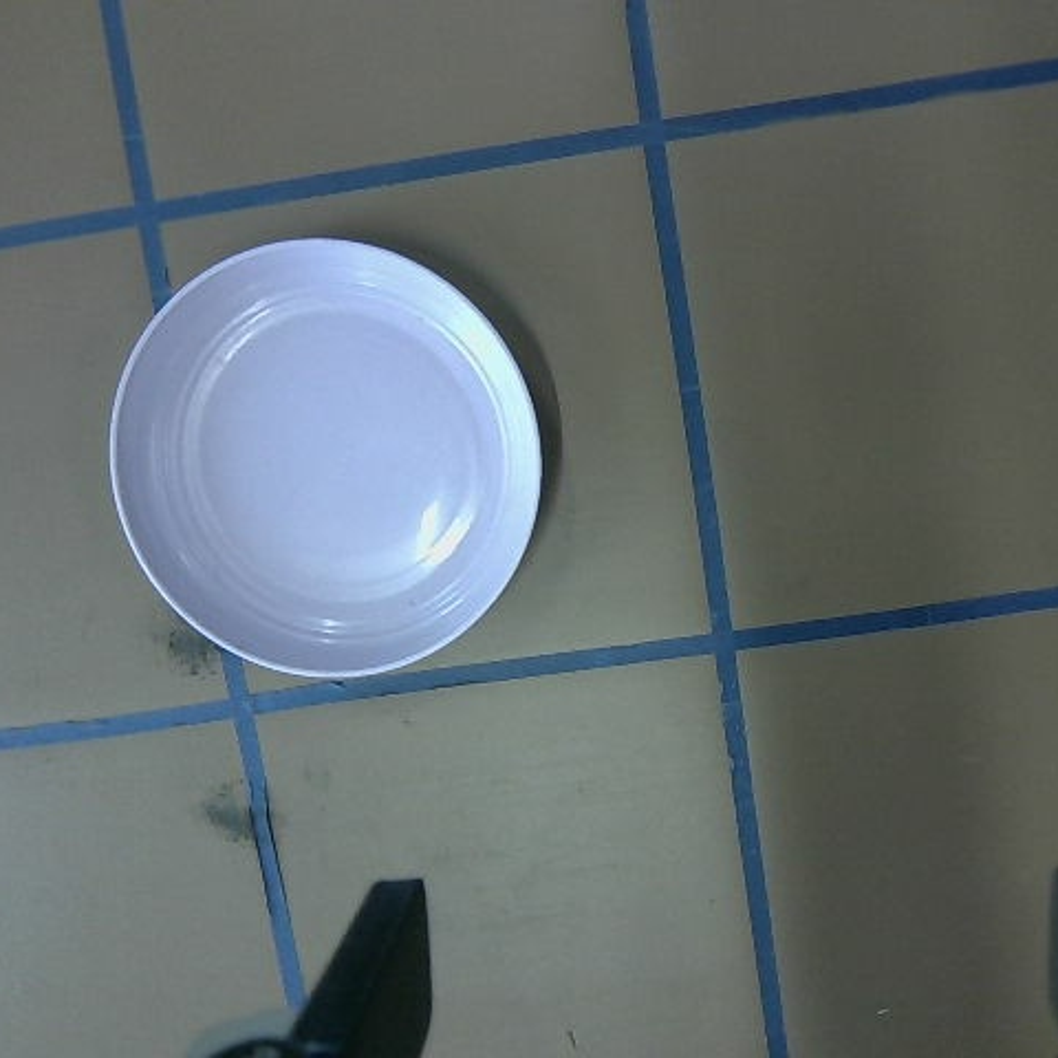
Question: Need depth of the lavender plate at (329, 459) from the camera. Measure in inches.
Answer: Approximately 19 in

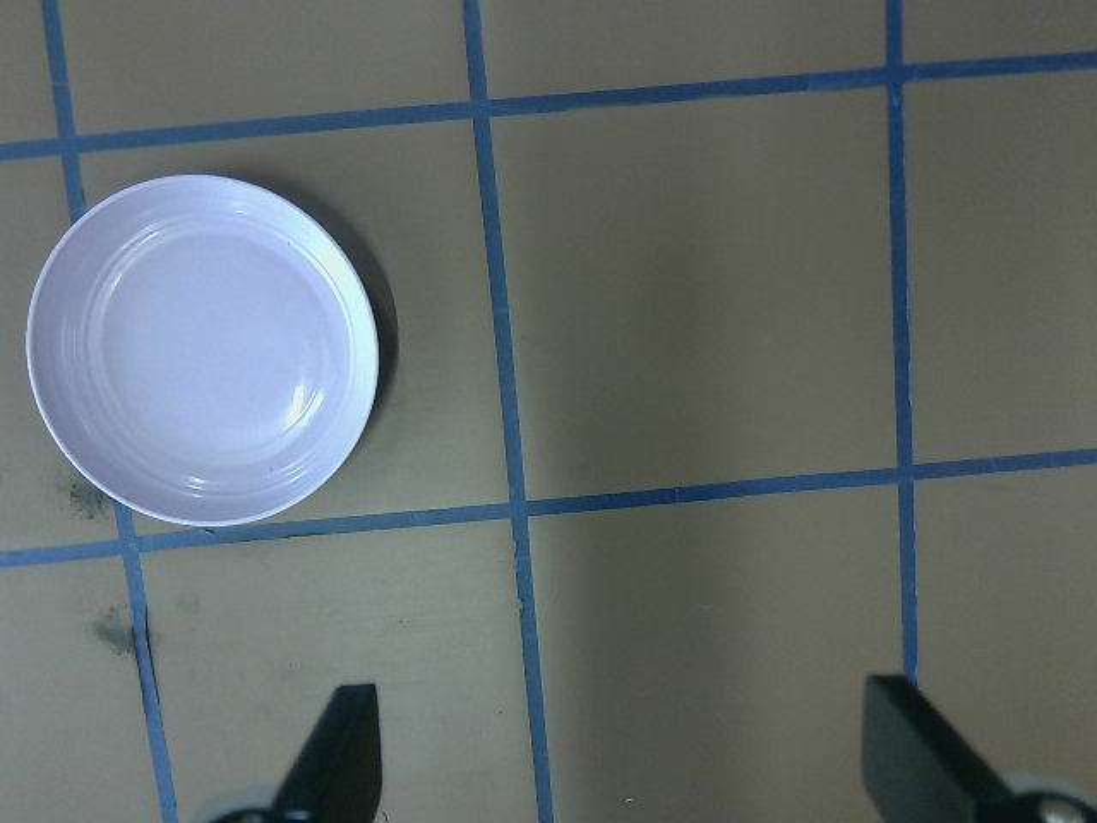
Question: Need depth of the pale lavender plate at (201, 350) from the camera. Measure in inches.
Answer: Approximately 19 in

